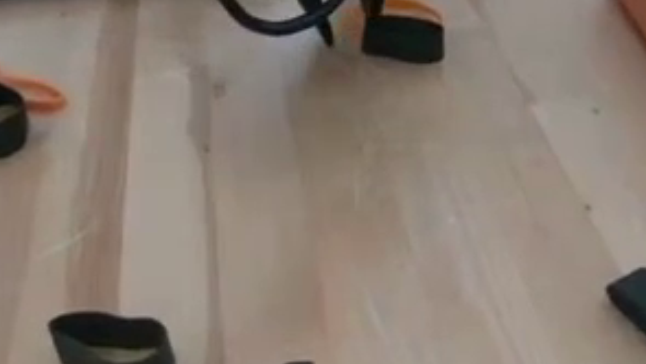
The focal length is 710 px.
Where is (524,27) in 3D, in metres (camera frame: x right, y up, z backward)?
(0.138, 0.104, -0.490)

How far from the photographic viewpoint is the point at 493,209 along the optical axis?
361 millimetres

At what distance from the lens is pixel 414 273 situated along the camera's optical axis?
13.14 inches

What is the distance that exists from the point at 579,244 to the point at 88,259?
0.240 metres

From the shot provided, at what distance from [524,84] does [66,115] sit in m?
0.278

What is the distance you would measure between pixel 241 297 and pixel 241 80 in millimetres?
178

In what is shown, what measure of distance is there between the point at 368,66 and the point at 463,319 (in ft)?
0.680

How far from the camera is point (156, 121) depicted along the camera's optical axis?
0.440 m

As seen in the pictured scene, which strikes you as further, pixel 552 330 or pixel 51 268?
pixel 51 268

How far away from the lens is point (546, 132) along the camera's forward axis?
0.404 m

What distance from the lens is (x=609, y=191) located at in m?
0.364

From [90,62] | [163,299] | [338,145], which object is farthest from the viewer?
[90,62]

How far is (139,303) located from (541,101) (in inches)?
10.11

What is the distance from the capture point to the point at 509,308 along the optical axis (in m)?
0.313

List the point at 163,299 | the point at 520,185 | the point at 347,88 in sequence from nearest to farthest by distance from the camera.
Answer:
the point at 163,299 → the point at 520,185 → the point at 347,88

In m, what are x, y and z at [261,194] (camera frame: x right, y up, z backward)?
(-0.031, -0.007, -0.384)

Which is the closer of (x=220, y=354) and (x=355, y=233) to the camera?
(x=220, y=354)

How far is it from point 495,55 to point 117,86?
241mm

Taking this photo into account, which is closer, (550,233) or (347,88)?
(550,233)

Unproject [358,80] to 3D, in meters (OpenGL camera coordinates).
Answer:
(0.023, 0.063, -0.457)

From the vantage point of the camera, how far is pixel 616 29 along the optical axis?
1.573 ft

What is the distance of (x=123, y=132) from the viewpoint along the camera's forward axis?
43.3 centimetres

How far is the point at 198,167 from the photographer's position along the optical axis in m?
0.404
